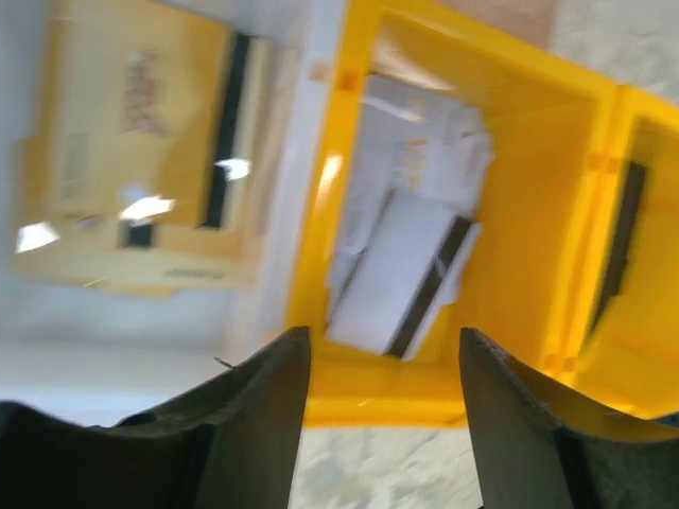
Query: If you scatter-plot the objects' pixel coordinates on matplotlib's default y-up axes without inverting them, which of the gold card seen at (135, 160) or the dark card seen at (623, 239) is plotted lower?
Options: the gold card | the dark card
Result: the gold card
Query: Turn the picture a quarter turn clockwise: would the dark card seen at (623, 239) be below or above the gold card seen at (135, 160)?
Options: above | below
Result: below
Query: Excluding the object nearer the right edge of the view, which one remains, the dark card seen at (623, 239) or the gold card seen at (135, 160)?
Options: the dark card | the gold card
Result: the gold card
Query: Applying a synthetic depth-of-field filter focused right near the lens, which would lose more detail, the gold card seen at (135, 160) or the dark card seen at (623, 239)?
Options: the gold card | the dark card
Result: the dark card
